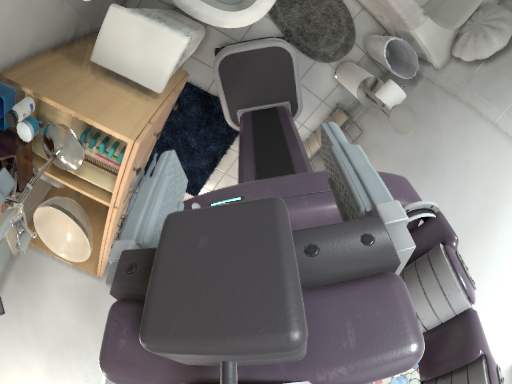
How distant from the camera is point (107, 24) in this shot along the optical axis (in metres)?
0.538

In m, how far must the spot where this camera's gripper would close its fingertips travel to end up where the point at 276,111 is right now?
0.986

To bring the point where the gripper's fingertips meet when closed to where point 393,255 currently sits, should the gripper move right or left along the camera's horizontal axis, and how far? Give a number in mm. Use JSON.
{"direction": "right", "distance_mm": 45}

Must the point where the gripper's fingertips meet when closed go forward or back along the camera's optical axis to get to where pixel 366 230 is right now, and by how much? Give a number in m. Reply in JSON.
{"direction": "back", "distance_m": 0.087}

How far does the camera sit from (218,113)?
1.394m

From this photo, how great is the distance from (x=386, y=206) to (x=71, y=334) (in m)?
1.450

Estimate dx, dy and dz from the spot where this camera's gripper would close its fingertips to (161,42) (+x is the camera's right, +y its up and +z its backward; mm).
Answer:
(-291, 441, -456)

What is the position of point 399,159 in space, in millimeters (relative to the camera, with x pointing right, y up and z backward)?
(654, 148, -958)

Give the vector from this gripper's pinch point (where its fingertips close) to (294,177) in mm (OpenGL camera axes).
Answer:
(56, -6, -165)

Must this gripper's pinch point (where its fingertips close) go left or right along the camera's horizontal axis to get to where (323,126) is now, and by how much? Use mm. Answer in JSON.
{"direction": "right", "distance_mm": 45}

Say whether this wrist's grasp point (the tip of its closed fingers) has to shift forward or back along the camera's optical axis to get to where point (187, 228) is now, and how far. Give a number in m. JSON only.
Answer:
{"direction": "back", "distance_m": 0.102}

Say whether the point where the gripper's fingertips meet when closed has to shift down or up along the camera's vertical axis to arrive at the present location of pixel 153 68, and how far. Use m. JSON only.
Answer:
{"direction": "up", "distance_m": 0.378}

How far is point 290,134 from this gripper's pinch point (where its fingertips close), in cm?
77.5

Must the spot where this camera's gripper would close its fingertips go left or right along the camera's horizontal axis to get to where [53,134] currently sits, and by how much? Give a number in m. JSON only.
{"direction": "left", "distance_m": 0.557}

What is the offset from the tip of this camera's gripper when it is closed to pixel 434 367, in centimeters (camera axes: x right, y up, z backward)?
(19.9, -21.7, -0.4)

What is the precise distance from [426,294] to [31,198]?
5.389 ft

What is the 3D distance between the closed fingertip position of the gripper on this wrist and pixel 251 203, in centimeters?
10.4

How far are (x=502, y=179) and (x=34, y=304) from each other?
6.908 feet

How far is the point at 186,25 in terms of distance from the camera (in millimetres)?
795

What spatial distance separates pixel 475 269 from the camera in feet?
1.654
